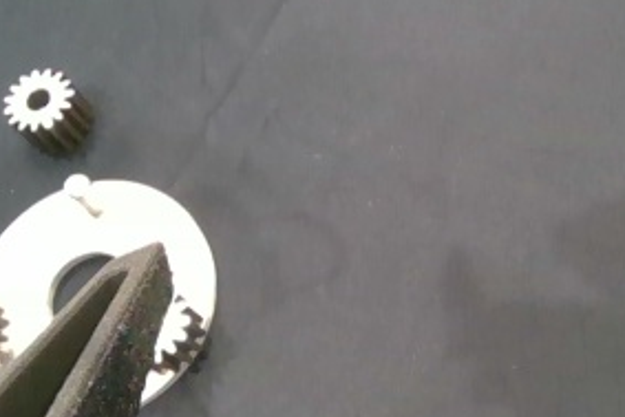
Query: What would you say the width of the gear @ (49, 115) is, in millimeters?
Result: Around 50 mm across.
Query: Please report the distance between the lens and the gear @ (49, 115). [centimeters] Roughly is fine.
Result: Roughly 42 cm.
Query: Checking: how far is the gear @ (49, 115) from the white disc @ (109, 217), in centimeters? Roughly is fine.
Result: Straight line: 7 cm.
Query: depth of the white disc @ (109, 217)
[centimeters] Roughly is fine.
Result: Around 41 cm.
